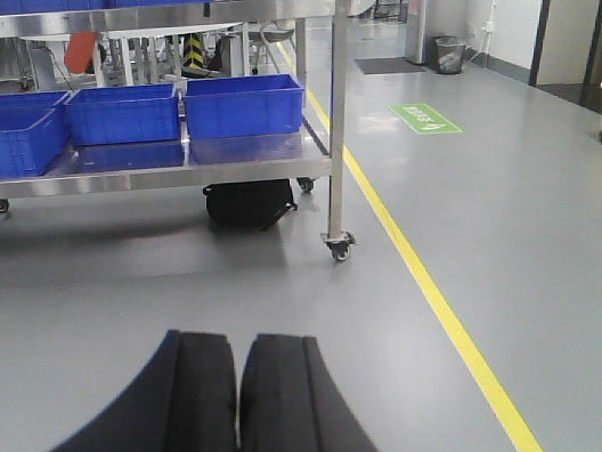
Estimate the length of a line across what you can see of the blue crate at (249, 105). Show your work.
True span ≈ 43.7 cm
Edges: (185, 110), (303, 102)
Span in pixels = √((303 - 185)² + (110 - 102)²) = 118 px
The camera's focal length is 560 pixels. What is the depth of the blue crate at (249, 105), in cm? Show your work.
Depth = focal length · true span / span in pixels = 560 · 43.7 / 118 = 207.4 cm
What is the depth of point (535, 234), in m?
2.124
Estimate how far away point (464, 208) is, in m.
2.347
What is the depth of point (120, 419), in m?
0.088
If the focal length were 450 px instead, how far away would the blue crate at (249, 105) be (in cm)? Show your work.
Depth = focal length · true span / span in pixels = 450 · 43.7 / 118 = 166.7 cm
